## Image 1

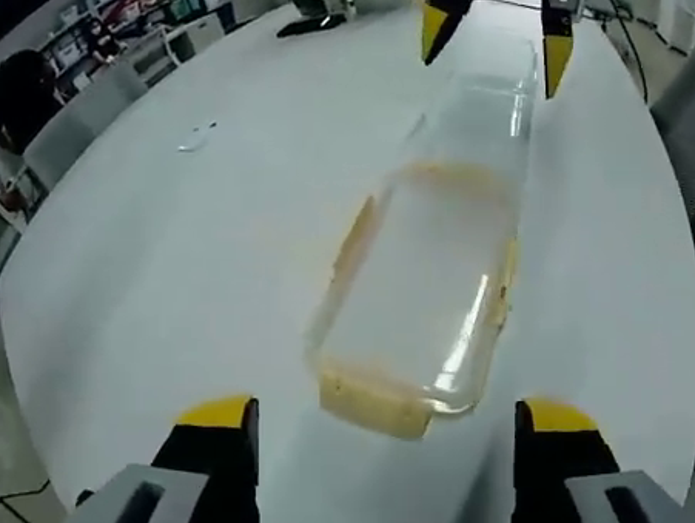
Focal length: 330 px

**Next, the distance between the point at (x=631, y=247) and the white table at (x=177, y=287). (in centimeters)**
37.2 cm.

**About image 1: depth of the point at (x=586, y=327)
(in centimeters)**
16.0 cm.

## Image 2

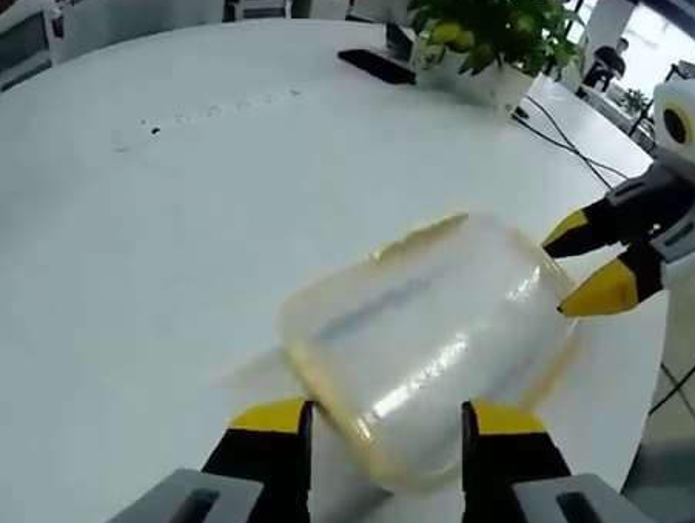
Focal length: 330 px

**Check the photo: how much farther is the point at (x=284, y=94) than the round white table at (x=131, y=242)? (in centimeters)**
20.1 cm.

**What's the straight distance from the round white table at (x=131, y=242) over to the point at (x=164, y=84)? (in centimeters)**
34.1 cm.

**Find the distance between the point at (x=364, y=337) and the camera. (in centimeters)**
19.4 cm.

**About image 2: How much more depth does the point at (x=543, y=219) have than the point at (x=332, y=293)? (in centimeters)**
14.2 cm.

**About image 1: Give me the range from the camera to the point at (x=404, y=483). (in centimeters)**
14.3 cm.

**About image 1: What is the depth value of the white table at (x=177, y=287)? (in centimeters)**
26.0 cm.

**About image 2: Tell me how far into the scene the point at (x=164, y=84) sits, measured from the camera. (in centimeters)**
40.3 cm.

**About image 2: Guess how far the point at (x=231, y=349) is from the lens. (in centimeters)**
19.3 cm.

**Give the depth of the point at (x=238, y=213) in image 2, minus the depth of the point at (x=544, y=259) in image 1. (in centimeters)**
7.1 cm.

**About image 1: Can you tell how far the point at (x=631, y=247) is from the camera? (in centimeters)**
17.6 cm.

